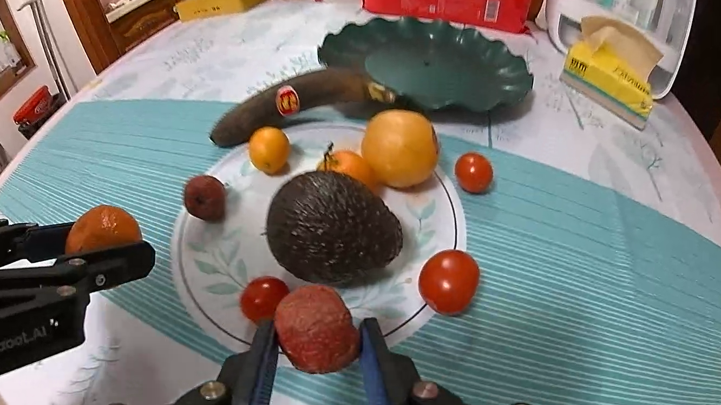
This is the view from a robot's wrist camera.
### If a label said the dark avocado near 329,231 is shorter than the cherry tomato near 450,275, would the label be inaccurate?
yes

### To slide the cherry tomato near 450,275 away from the dark avocado, which way do I push it, left or right, from the camera's view?
right

### Would the gripper need to open wider for the dark avocado than for the cherry tomato near 450,275?
yes

### Splitting the picture with one vertical line so the cherry tomato near 450,275 and the dark avocado land on different sides, which side gets the cherry tomato near 450,275: right or left?
right

